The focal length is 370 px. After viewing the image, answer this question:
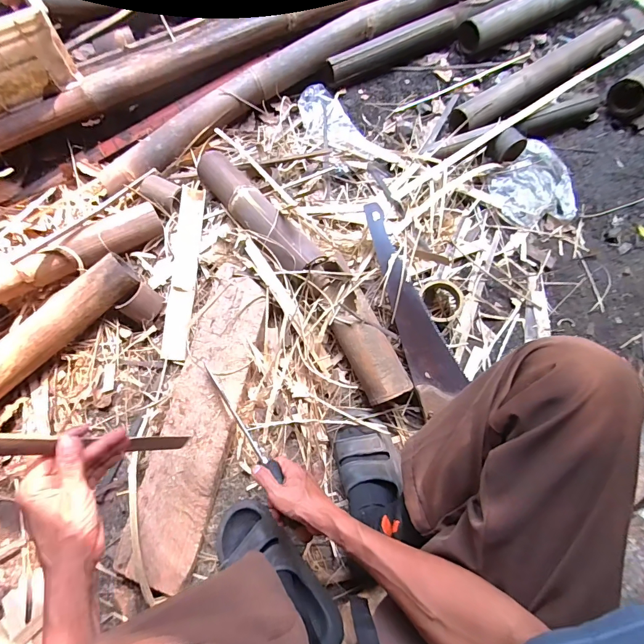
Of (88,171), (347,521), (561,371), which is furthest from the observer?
(88,171)

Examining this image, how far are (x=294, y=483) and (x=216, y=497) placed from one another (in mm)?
216

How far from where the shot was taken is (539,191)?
82.5 centimetres

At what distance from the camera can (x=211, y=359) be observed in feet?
2.221

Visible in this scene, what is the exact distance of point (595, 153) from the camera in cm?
85.9

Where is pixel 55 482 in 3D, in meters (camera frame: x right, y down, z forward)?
(-0.260, 0.156, 0.354)

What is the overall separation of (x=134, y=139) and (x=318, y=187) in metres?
0.468

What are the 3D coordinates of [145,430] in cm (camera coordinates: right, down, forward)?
(-32.0, 19.7, 66.2)

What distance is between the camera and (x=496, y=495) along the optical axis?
1.164ft

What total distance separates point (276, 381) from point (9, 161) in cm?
82.1

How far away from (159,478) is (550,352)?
61.2cm

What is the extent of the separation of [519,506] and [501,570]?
0.072 meters

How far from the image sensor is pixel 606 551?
32.3cm

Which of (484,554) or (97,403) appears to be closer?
(484,554)

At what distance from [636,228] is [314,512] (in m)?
0.901

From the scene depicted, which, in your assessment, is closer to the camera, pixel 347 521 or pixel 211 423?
pixel 347 521

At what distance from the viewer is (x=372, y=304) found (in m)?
0.730

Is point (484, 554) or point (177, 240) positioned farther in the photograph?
point (177, 240)

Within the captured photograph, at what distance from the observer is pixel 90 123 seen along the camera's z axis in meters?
0.917

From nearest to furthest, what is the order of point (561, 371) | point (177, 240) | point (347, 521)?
point (561, 371), point (347, 521), point (177, 240)

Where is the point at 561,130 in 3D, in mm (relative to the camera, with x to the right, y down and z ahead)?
(560, -448, 865)

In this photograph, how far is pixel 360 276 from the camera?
0.713 m

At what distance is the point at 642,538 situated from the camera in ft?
1.643
